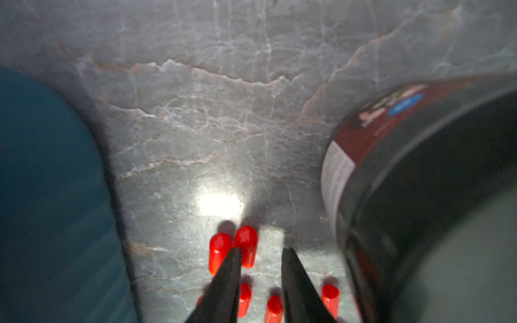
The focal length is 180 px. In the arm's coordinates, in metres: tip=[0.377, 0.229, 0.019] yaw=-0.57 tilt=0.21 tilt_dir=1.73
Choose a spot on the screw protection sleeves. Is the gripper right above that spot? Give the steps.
Screw protection sleeves: at (246, 243)
Spot straight below the gripper: (262, 250)
Offset right in the image: about -0.007 m
Offset up in the image: about 0.007 m
Image right, in the arm's axes = (cos(yaw), sin(yaw)) = (cos(-0.57), sin(-0.57)) = (0.842, -0.540)
Image up, in the arm's axes = (-sin(yaw), cos(yaw)) = (0.540, 0.842)
Move = offset right * image right + offset up * image up = -0.007 * (0.842, -0.540) + 0.007 * (0.540, 0.842) = (-0.002, 0.010) m
Goal = tip + move = (0.377, 0.229) + (-0.002, 0.010) = (0.375, 0.239) m
Distance to move = sqrt((-0.002)^2 + 0.010^2) = 0.010 m
Lined up (within 0.02 m)? 0.010 < 0.02, so yes
